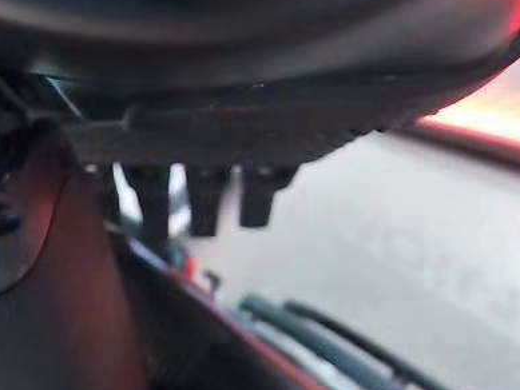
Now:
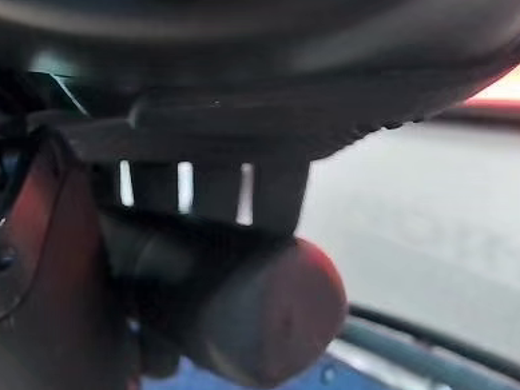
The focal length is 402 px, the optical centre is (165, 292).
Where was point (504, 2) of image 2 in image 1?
on the gripper
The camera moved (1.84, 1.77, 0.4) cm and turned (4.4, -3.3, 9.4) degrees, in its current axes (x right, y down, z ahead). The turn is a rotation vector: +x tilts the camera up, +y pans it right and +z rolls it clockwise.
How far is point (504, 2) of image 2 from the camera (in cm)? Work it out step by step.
In image 1: it moves with the camera, so can't triangulate
Estimated depth ≈ 4.4 cm
